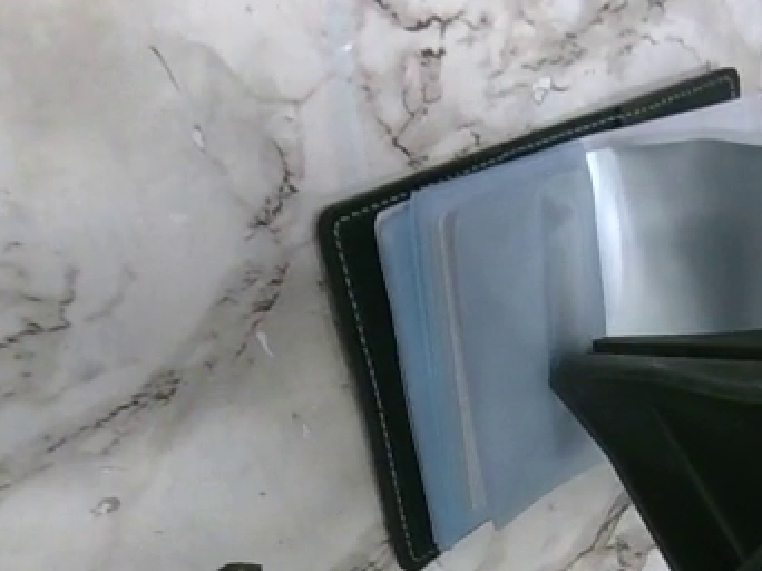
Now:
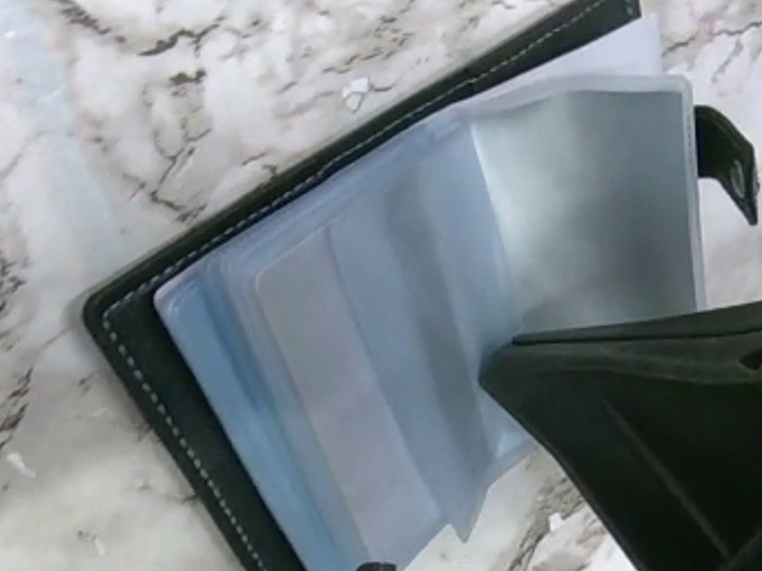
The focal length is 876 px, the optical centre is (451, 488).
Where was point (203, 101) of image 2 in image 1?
[440, 73]
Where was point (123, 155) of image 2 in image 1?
[380, 104]
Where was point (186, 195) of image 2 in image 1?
[416, 145]
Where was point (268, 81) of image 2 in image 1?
[485, 66]
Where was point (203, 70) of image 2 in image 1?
[444, 49]
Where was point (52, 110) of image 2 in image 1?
[341, 59]
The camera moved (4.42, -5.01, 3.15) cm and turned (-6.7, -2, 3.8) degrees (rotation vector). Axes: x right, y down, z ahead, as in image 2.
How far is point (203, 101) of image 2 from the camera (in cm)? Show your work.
In image 1: (440, 73)
Lens distortion: small
With the camera's turn undone = (440, 73) rotated by (6.7, 2, -3.8) degrees = (438, -59)
Parallax in x = 438 - 203 = 235 px
Pixels from centre = 438 - 451 = -13 px
Depth = (focal length * move right - pixels from centre * move ahead) / parallax = (876 * 4.42 - (-13) * 3.15) / 235 = (3871.92 - (-40.95)) / 235 = 3912.87 / 235 = 16.7 cm
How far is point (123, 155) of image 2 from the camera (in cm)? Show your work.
In image 1: (380, 104)
Lens distortion: small
With the camera's turn undone = (380, 104) rotated by (6.7, 2, -3.8) degrees = (377, -19)
Parallax in x = 377 - 123 = 254 px
Pixels from centre = 377 - 451 = -74 px
Depth = (focal length * move right - pixels from centre * move ahead) / parallax = (876 * 4.42 - (-74) * 3.15) / 254 = (3871.92 - (-233.1)) / 254 = 4105.02 / 254 = 16.2 cm
